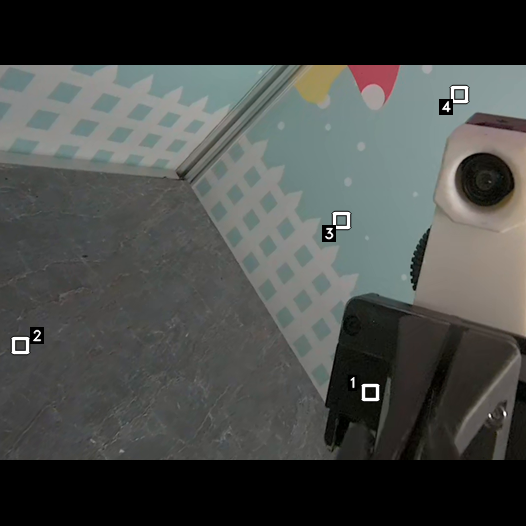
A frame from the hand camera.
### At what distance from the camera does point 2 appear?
54.2 centimetres

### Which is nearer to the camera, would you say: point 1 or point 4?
Point 1

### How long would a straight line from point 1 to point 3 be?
64.3 centimetres

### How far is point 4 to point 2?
65.0 centimetres

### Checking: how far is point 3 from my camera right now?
81.1 centimetres

